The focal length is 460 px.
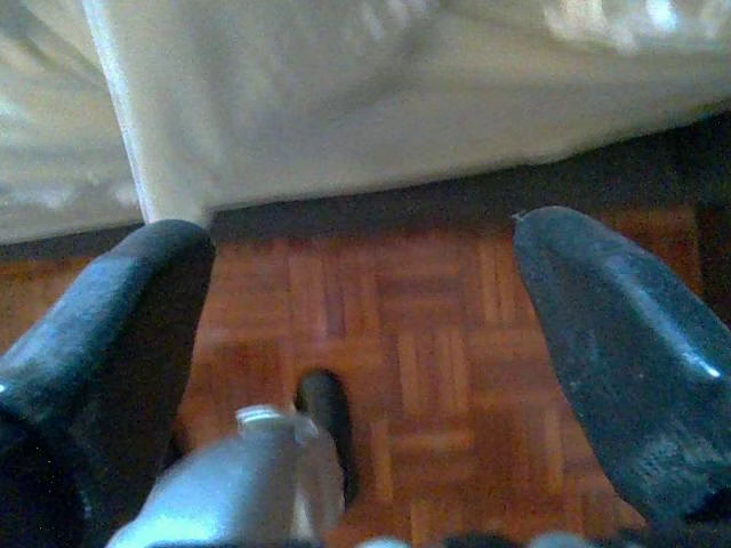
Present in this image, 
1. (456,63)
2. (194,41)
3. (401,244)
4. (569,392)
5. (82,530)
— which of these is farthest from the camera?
(401,244)

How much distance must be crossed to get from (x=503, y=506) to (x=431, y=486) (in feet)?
0.34

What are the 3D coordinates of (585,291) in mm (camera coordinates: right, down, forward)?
(34, 3, 74)

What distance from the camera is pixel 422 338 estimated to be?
2.072 feet

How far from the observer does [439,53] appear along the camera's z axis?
0.668ft

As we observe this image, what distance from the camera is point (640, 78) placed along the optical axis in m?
0.23

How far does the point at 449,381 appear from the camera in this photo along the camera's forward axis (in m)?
0.64

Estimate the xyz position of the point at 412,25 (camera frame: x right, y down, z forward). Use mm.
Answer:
(18, -100, 189)

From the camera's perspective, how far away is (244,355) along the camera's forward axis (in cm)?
64.7

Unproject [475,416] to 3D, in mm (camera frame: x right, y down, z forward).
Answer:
(147, 202, 639)

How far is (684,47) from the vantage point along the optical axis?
209 mm

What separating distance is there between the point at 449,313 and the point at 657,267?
22.54 inches

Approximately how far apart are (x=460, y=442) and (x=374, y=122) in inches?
20.74

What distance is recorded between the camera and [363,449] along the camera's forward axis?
0.65m

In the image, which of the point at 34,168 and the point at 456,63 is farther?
the point at 34,168

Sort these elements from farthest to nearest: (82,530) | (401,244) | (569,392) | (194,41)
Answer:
(401,244) → (194,41) → (569,392) → (82,530)

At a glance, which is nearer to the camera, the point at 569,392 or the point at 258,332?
the point at 569,392

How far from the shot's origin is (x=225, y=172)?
0.620ft

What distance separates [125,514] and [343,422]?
602 mm

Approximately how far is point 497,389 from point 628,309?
61.3 centimetres

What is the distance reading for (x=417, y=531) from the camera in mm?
645

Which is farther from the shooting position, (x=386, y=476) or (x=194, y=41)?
(x=386, y=476)

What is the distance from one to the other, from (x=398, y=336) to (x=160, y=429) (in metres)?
0.57
